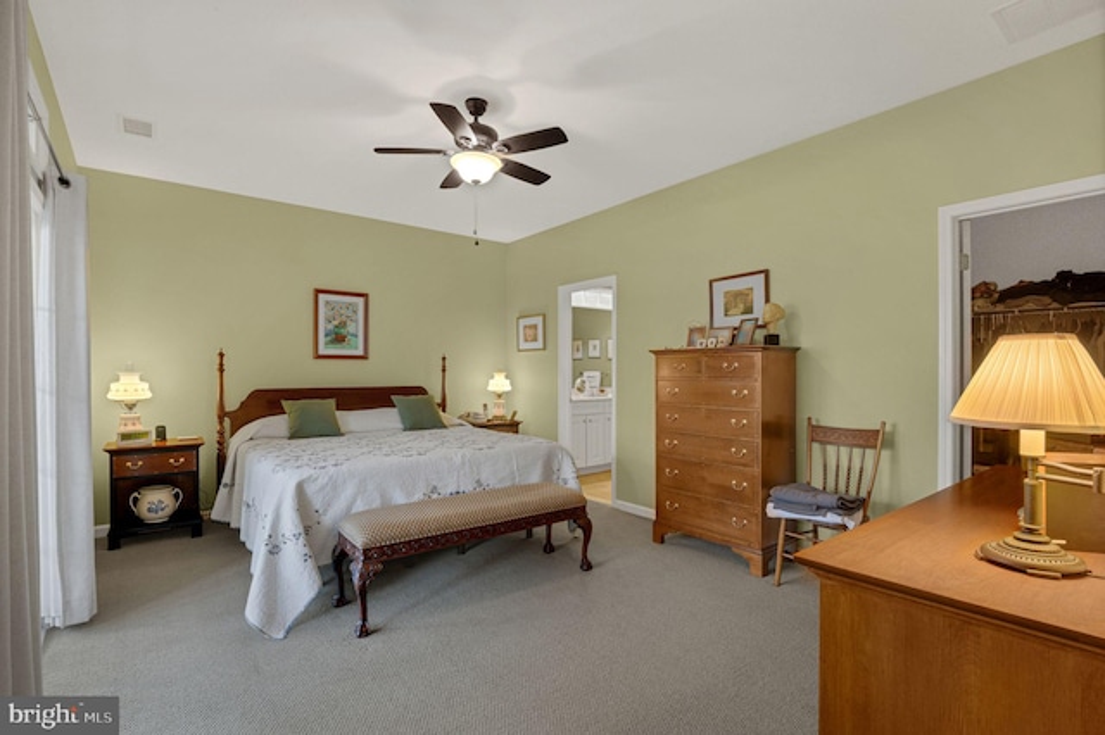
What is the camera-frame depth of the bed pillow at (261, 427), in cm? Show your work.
Edges: (241, 429), (287, 427)
Actual span parallel to the image plane: about 39.3 cm
Span in the image = sqrt((287 - 241)^2 + (429 - 427)^2) = 46 px
Focal length: about 530 px
Distance = focal length * actual span / span in the image = 530 * 39.3 / 46 = 452.8 cm
